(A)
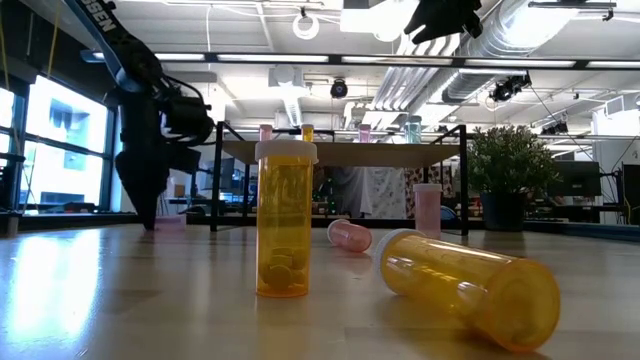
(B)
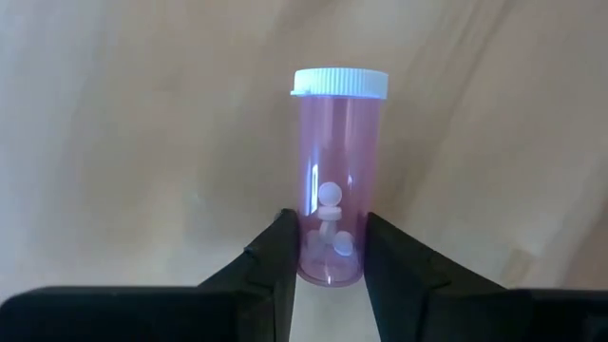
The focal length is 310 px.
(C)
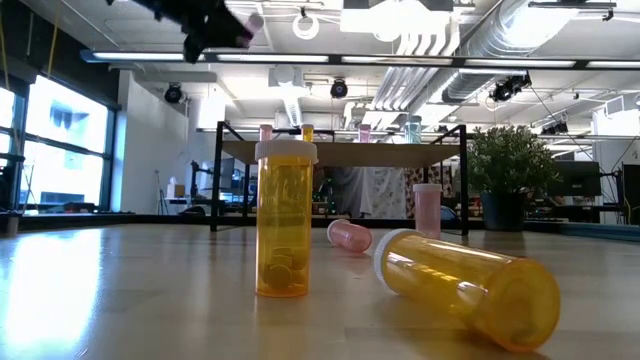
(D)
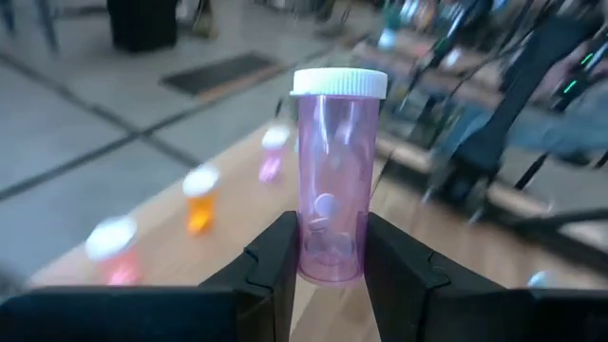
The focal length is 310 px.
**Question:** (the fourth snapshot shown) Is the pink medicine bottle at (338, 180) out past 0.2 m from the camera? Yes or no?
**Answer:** No.

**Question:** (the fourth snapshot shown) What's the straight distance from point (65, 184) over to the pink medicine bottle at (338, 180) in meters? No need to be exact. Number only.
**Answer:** 1.91

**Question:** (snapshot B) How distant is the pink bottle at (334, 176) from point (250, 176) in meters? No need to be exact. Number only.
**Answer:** 0.04

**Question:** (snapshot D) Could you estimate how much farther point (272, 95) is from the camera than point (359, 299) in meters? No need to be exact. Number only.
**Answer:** 2.45

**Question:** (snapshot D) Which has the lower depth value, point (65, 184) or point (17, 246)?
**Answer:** point (17, 246)

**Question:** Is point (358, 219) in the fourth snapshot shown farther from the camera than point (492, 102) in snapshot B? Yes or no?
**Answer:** No.

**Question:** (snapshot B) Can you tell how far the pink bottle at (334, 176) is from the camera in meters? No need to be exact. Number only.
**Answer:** 0.09

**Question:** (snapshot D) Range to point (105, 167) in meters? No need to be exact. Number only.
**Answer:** 1.71

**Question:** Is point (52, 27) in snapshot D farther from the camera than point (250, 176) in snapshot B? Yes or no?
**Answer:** Yes.

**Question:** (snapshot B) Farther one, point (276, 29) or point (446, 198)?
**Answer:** point (446, 198)

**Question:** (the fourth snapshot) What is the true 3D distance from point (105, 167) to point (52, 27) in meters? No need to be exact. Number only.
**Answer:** 2.01

